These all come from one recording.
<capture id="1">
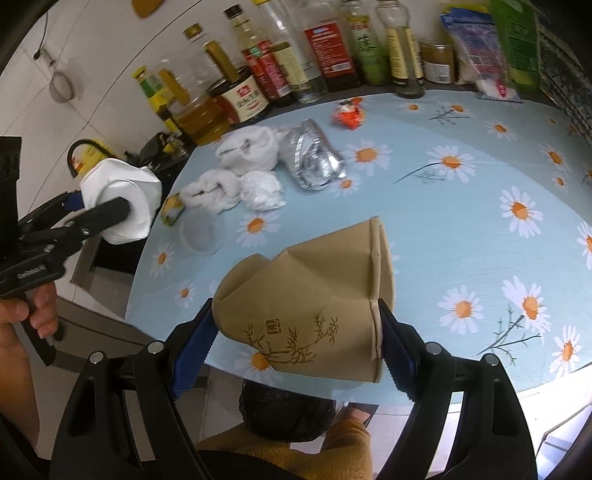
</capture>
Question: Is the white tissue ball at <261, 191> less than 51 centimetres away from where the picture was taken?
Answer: Yes.

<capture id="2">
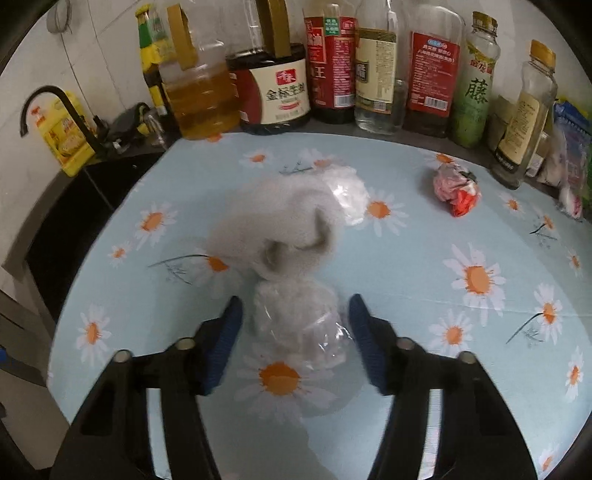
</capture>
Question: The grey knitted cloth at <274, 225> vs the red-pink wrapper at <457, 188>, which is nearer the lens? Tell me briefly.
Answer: The grey knitted cloth.

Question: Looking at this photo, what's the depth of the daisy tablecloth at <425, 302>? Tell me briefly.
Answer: It's roughly 12.9 centimetres from the lens.

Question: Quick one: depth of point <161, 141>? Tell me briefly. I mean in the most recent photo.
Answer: Approximately 31.3 centimetres.

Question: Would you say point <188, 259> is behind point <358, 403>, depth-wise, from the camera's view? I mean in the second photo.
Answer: Yes.

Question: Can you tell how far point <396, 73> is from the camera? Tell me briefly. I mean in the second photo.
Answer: 17.8 centimetres from the camera.

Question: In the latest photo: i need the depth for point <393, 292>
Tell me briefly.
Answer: 13.7 centimetres or so.

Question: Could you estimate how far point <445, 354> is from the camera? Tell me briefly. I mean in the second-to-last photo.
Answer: Somewhere near 6.1 centimetres.

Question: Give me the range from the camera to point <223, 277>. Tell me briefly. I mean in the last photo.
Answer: About 15.9 centimetres.

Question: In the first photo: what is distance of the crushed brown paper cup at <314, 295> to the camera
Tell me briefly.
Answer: I'd say 8.7 centimetres.

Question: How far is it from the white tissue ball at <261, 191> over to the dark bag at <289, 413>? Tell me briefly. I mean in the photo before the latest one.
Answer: The distance is about 58.1 centimetres.

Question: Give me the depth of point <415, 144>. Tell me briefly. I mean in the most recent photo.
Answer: The camera is 22.9 centimetres from point <415, 144>.

